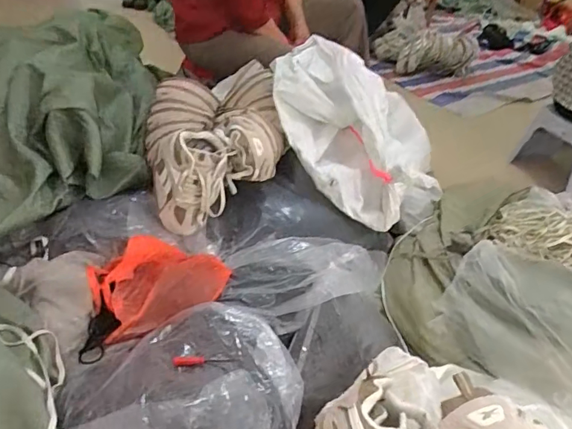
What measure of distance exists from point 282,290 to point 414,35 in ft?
7.03

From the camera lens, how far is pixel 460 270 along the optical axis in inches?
40.64

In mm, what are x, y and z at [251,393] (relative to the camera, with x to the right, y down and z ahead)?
(-53, 275, 735)

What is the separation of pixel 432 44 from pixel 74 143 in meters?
2.21

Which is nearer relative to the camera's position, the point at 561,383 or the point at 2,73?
the point at 561,383

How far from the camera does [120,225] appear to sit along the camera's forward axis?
1.01m

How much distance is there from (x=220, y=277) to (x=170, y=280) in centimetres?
11.5

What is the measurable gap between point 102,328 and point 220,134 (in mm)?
458

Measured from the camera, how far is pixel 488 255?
1027 mm

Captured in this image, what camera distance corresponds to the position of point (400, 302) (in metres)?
1.03

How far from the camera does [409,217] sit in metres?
1.27

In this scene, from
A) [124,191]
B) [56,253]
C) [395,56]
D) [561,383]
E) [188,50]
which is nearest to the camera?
[561,383]

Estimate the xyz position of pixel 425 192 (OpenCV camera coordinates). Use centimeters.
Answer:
(38.5, -6.1, 132.0)

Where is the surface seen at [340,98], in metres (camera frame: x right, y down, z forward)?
(0.137, -0.294, 1.208)

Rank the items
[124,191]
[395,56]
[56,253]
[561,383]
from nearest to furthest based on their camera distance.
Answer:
[561,383] → [56,253] → [124,191] → [395,56]

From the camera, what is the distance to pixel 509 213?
1203 millimetres

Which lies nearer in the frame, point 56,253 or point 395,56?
point 56,253

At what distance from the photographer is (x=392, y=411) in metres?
0.57

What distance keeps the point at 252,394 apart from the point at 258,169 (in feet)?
1.64

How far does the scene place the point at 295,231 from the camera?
109.9 cm

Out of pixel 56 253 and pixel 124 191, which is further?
pixel 124 191

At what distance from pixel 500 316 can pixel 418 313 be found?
0.515 feet

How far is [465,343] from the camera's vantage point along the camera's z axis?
0.95m
